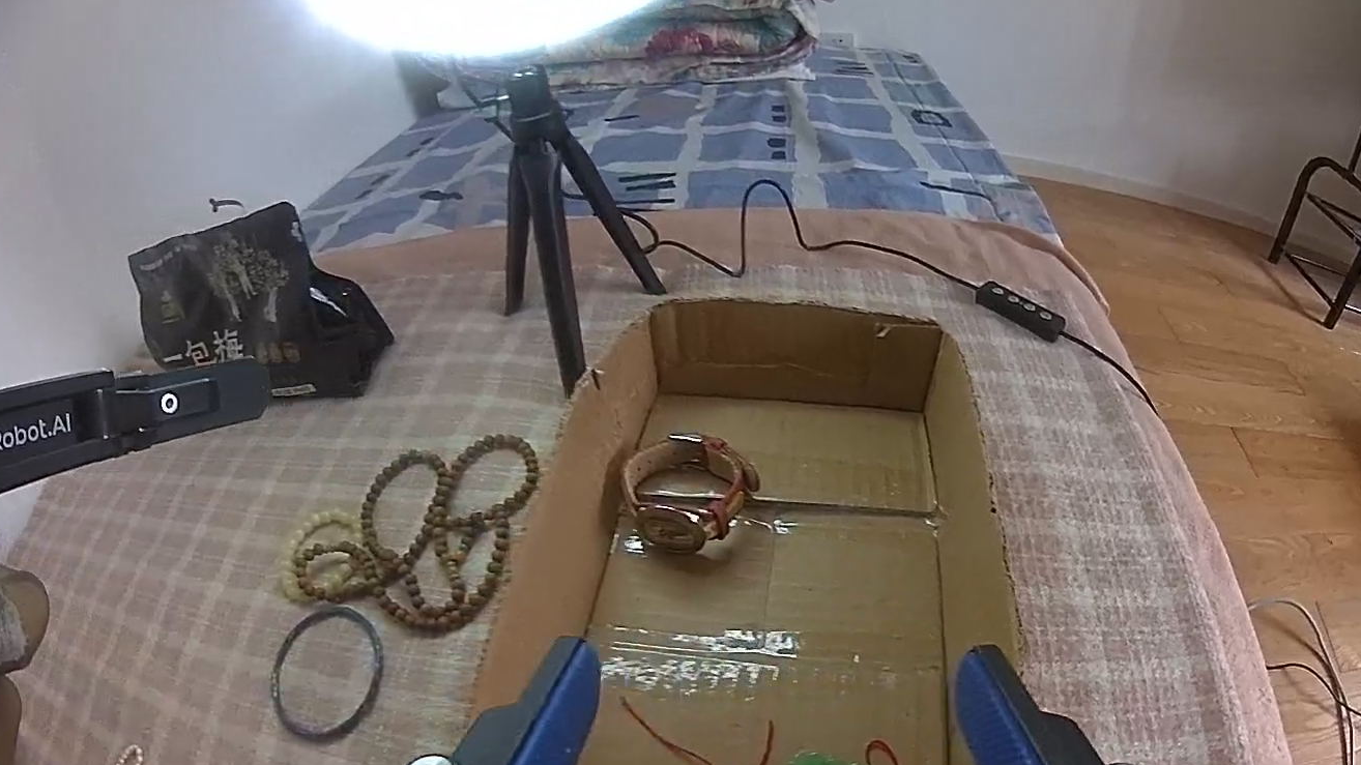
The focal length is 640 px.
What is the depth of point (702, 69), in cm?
94.3
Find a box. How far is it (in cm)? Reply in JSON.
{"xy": [826, 625], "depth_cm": 26.8}
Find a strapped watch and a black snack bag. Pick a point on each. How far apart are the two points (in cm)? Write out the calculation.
Strapped watch: at (670, 527), depth ≈ 28.2 cm
Black snack bag: at (296, 317), depth ≈ 32.9 cm
Offset in the image plane ≈ 30.1 cm
Depth offset = 32.9 - 28.2 = 4.7 cm
Straight-line distance = sqrt(offset in the image plane^2 + depth offset^2) = sqrt(30.1^2 + 4.7^2) = 30.5 cm
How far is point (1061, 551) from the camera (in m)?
0.297
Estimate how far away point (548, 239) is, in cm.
33.3
